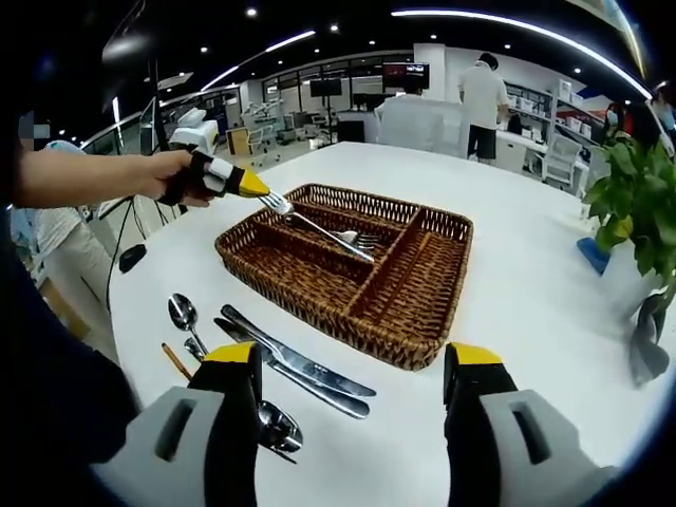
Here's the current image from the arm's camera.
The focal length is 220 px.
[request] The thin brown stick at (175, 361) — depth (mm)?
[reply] 190 mm
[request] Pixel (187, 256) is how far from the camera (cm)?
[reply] 37.0 cm
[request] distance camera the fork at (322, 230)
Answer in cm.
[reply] 37.6 cm
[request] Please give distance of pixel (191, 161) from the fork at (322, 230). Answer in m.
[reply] 0.242 m
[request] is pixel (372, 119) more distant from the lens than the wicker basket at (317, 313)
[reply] Yes
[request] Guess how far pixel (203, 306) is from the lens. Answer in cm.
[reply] 27.0 cm
